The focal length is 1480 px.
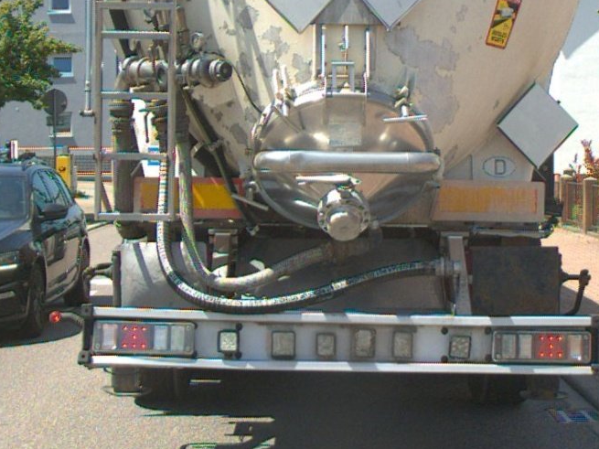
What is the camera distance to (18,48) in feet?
117

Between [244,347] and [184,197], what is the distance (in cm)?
83

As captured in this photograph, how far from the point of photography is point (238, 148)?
7033 millimetres

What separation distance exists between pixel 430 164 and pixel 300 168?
0.55 meters

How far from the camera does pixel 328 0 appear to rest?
6487mm

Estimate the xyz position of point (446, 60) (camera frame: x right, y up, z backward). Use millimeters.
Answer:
(667, 704, -6634)

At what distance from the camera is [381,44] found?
6490mm

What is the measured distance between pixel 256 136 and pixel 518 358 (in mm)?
1538

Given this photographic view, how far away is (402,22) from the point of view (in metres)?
6.45

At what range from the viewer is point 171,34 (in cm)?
643

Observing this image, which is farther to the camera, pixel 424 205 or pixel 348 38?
pixel 424 205

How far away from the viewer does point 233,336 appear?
6.52 meters

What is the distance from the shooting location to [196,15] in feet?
22.1

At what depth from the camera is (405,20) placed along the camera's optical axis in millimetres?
6434

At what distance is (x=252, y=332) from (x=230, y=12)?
137 centimetres

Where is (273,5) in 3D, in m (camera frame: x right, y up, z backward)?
(-0.11, 0.93, -6.59)

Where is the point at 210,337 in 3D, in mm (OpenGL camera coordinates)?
(-390, -475, -6572)

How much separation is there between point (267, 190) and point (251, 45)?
0.73 metres

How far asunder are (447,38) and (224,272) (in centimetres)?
146

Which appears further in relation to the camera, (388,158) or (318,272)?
(318,272)

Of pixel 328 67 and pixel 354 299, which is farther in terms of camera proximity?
pixel 354 299
